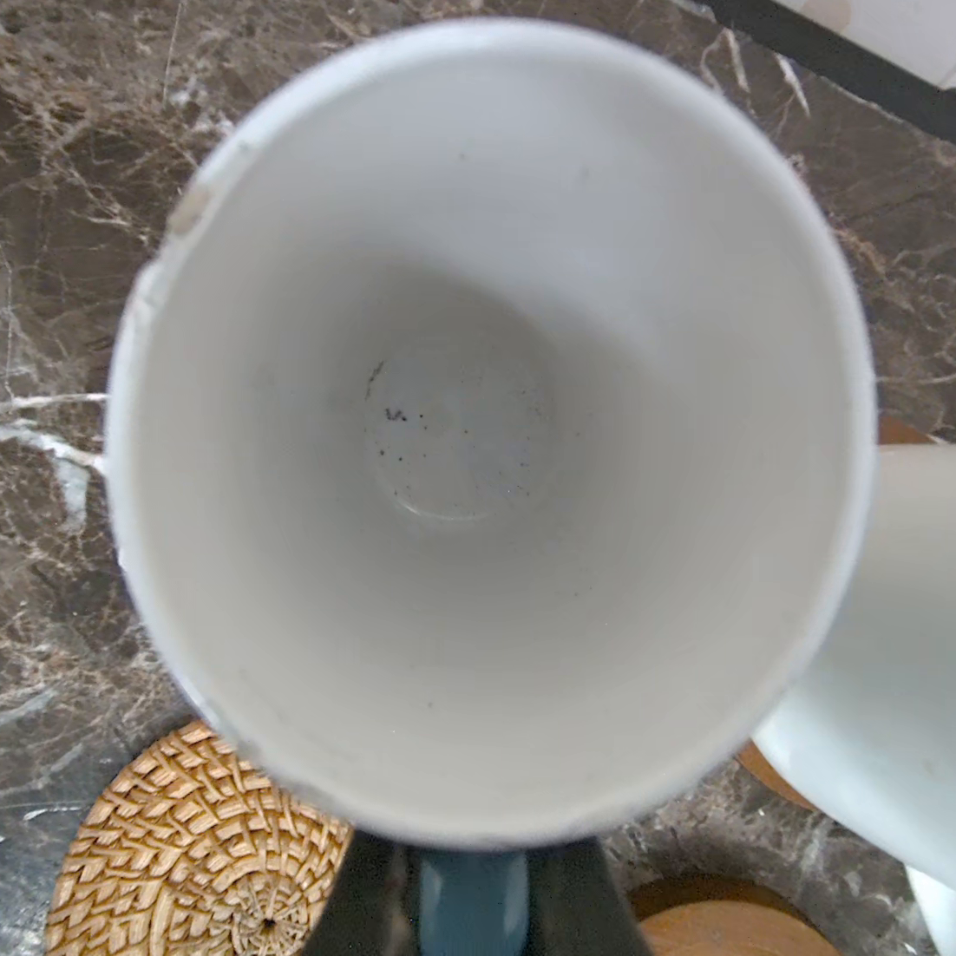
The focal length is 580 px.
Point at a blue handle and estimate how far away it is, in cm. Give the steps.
Position in the image: (471, 921)
Endpoints: (420, 902), (527, 902)
Apparent size = 527 - 420 = 107 px
True size ≈ 1.1 cm
Distance from the camera = focal length * true size / apparent size = 580 * 1.1 / 107 = 6.0 cm
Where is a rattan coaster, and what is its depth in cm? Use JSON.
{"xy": [199, 863], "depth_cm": 15.3}
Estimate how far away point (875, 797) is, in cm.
11.7
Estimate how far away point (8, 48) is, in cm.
16.9
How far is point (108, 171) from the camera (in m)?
0.170
